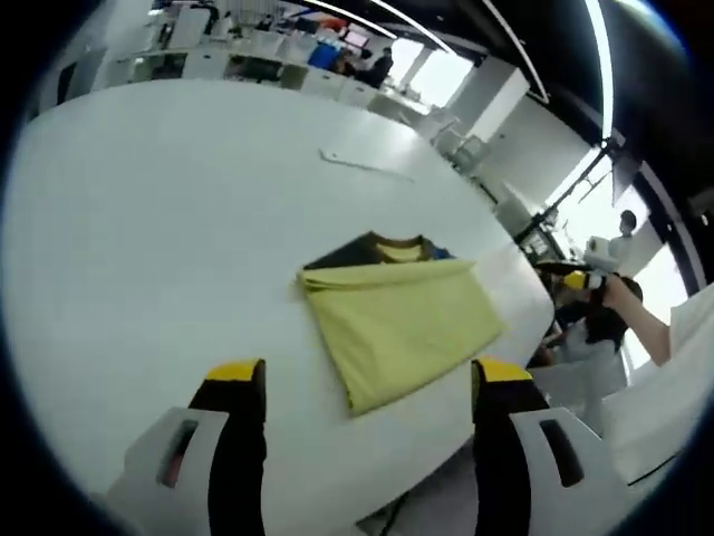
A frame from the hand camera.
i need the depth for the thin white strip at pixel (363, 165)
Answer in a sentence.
That's 54.8 cm.
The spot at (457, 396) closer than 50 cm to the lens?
Yes.
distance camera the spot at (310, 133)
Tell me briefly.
Looks like 54.2 cm.
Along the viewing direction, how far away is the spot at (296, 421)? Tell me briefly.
Depth: 17.2 cm.
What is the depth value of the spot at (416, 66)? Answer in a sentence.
It's roughly 509.9 cm from the lens.
